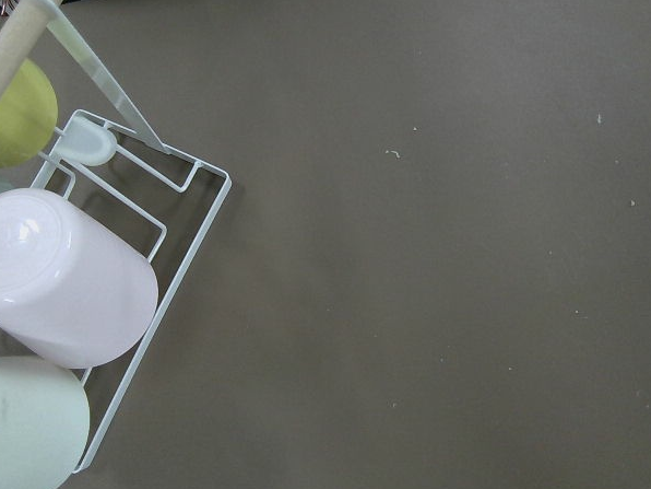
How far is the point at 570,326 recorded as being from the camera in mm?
369

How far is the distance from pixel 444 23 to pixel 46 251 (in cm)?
35.2

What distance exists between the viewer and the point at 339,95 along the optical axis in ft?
1.325

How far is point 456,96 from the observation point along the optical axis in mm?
406

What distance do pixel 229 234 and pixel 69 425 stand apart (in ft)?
0.555

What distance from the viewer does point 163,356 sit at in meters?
0.358

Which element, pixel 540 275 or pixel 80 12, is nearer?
pixel 540 275

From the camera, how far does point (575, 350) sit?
0.365 metres

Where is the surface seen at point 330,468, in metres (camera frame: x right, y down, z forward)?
(0.003, 0.152, 0.345)

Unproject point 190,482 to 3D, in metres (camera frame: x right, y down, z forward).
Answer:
(-0.091, 0.160, 0.341)

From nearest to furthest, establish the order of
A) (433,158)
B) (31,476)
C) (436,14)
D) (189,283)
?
(31,476)
(189,283)
(433,158)
(436,14)

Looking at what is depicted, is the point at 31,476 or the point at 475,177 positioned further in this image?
the point at 475,177

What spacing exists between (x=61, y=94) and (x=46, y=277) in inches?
9.87

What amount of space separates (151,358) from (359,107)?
0.804 ft

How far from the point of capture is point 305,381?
0.356 meters

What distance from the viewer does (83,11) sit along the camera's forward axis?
416 mm

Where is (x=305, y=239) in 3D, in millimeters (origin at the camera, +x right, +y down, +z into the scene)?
(-15, -4, 378)

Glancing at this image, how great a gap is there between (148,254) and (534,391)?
293 millimetres

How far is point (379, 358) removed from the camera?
36.1 cm

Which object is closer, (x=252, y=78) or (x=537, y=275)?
(x=537, y=275)

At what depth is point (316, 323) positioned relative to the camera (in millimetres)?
365

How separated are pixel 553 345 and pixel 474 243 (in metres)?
0.090

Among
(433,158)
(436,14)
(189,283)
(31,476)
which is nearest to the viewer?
(31,476)
